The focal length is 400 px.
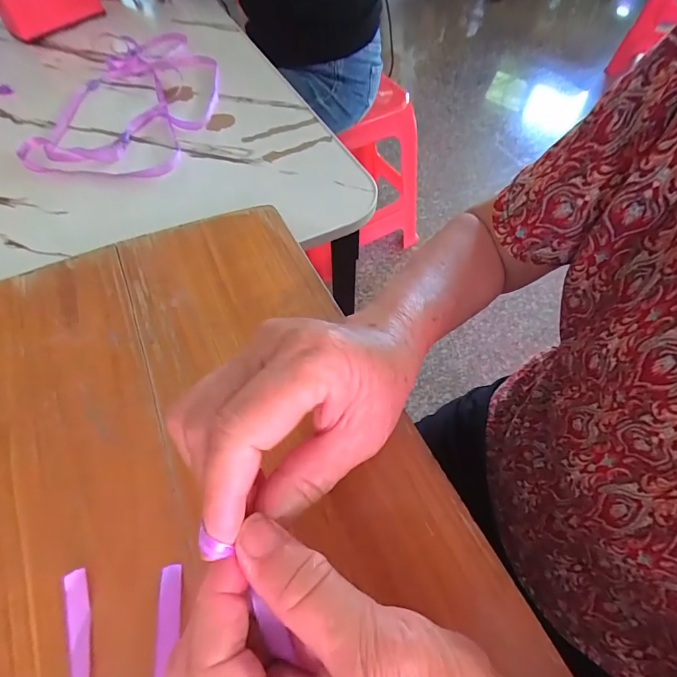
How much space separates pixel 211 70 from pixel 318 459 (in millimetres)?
660

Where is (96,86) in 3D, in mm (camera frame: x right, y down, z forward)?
(-353, -367, 588)

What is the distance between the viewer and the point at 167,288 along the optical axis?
31.7 cm

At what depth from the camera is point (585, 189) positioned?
0.814 ft

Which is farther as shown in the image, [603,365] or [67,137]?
[67,137]

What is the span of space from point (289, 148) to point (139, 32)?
0.58m

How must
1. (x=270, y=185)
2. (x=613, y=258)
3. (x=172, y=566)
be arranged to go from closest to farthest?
(x=172, y=566), (x=613, y=258), (x=270, y=185)

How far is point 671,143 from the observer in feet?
0.66

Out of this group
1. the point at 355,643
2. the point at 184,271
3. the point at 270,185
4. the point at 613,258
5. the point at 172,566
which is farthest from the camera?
the point at 270,185

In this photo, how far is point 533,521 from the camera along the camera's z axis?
34.8 centimetres

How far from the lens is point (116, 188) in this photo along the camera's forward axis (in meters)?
0.47

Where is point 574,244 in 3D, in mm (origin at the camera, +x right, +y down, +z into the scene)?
(160, -64, 275)

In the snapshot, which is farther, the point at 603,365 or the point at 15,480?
the point at 603,365

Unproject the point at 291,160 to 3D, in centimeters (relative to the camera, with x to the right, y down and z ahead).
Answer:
(-5.6, -20.9, 47.4)

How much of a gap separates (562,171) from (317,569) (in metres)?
0.27

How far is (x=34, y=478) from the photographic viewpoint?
0.23 metres

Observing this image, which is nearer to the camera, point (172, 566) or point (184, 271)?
point (172, 566)

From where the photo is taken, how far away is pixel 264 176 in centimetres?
47.8

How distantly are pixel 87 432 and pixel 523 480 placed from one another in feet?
1.13

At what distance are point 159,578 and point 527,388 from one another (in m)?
0.38

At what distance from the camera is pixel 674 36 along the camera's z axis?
204 mm

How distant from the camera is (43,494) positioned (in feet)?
0.75

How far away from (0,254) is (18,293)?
0.14 metres
